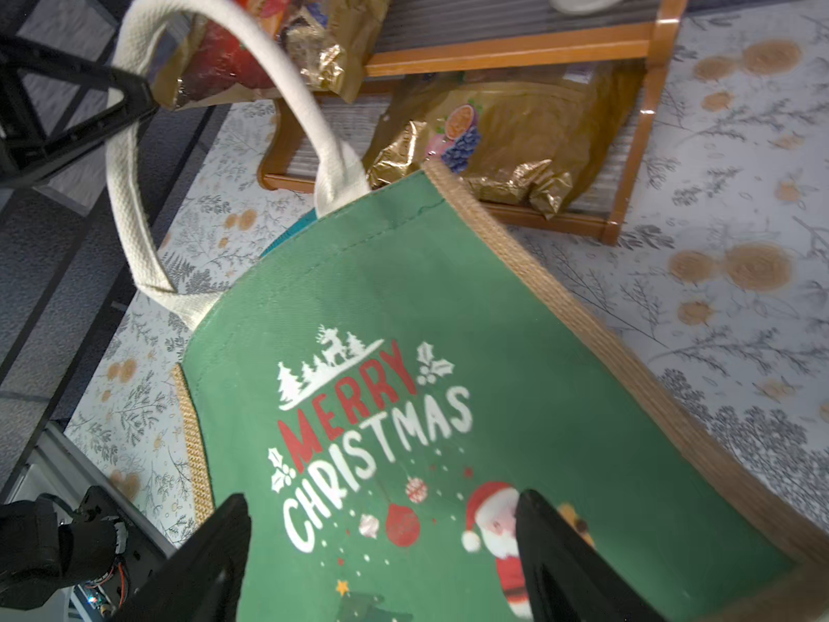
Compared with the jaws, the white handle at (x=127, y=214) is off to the left.
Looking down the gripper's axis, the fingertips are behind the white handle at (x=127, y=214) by 14 centimeters.
